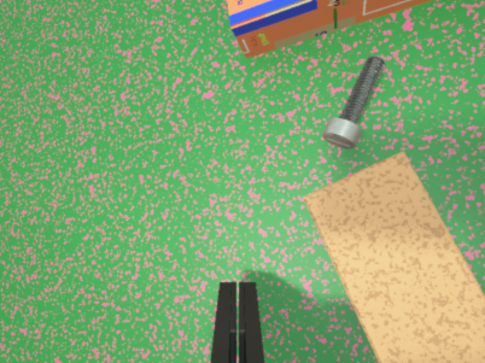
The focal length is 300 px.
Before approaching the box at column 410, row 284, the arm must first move 4.8 cm to the right and 3.0 cm up.
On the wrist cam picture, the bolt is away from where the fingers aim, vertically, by 7.1 cm up.
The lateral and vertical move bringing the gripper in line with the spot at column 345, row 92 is 5.0 cm to the right and 8.7 cm up.
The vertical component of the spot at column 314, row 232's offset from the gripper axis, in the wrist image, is 2.5 cm up.
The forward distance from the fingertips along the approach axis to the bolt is 1.3 cm.
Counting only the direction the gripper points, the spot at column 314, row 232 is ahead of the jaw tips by 1.5 cm.
